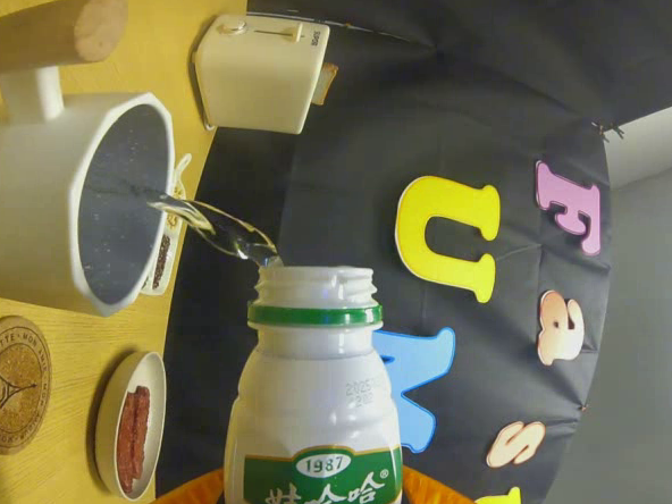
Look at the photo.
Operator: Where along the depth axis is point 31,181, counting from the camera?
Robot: I'd say 2.5 inches.
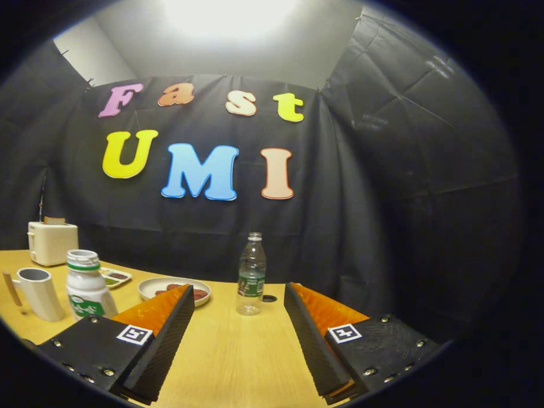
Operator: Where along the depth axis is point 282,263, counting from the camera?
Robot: I'd say 32.6 inches.
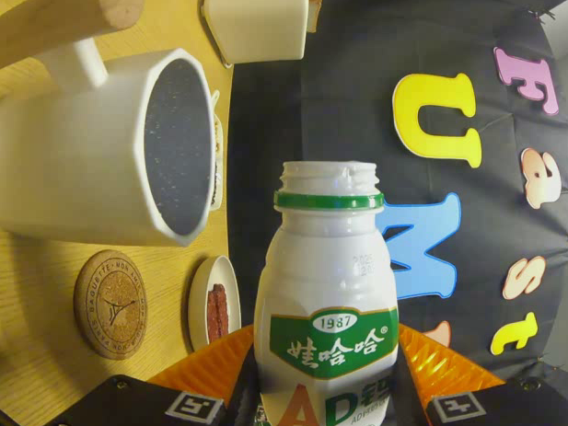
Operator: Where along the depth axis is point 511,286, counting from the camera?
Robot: I'd say 29.7 inches.
